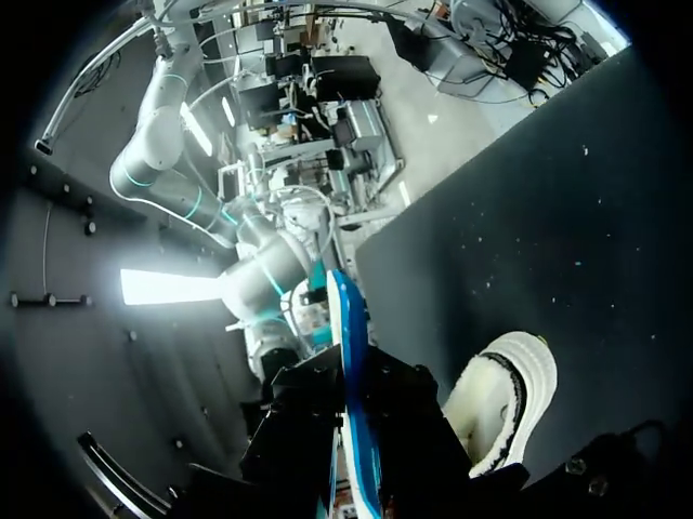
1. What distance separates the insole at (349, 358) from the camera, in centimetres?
That's 9.2 cm.
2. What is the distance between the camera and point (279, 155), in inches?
72.9 in from the camera.
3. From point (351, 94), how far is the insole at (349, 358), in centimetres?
Around 220.1 cm, point to point.
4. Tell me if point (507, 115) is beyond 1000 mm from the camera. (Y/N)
N.
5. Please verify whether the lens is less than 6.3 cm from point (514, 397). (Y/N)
N.
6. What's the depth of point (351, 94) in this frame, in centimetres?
Depth: 163.1 cm.
